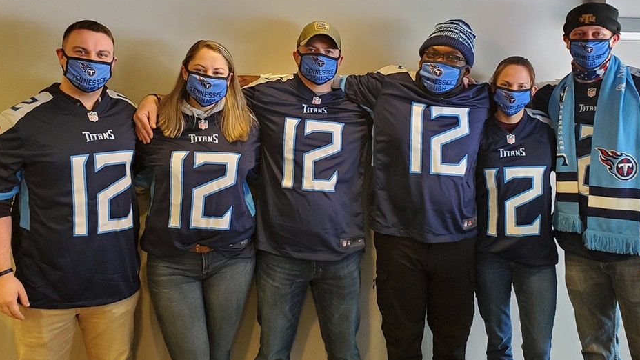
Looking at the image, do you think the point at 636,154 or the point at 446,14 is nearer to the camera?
the point at 636,154

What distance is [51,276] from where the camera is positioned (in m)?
1.80

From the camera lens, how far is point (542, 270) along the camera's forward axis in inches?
76.4

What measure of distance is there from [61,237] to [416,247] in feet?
4.30

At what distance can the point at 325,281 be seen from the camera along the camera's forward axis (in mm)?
2037

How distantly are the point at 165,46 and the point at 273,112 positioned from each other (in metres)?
0.59

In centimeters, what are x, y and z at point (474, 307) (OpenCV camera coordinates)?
(70, 58, 214)

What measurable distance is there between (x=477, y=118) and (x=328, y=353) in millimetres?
1185

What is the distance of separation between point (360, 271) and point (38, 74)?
1.61m

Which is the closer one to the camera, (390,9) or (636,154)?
(636,154)

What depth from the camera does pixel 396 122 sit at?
1.96m

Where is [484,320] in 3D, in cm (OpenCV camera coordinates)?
(72, 61, 206)

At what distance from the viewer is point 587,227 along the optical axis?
71.9 inches

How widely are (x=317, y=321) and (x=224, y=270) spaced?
24.0 inches

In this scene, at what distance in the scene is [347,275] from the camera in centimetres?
203

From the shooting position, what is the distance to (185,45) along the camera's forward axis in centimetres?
218

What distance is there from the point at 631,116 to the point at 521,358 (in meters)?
1.33

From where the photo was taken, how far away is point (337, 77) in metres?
2.08

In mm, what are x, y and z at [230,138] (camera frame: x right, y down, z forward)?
(-339, -155, 1891)

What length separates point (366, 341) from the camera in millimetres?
2354
